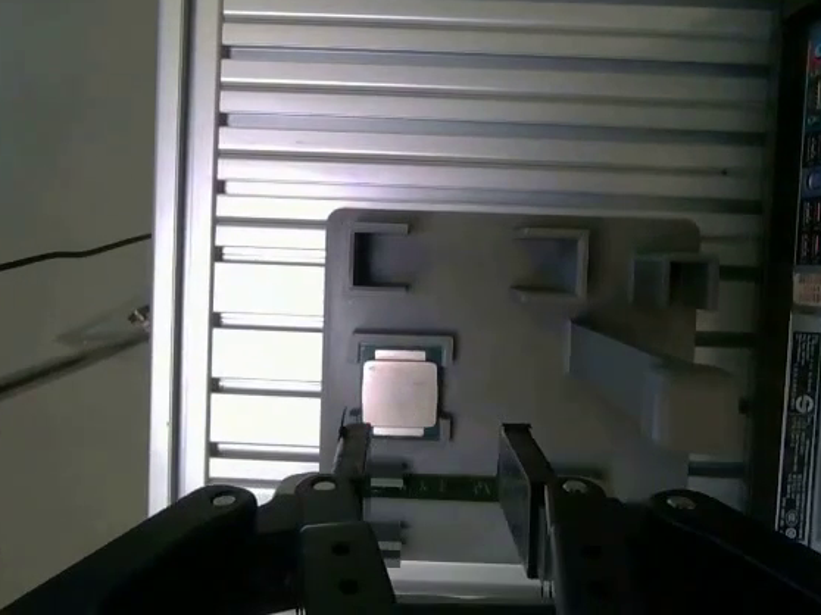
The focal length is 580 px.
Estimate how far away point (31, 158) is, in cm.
118.5
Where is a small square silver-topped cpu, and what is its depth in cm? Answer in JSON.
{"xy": [397, 387], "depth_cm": 32.6}
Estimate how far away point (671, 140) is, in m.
0.34
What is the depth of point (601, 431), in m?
0.34
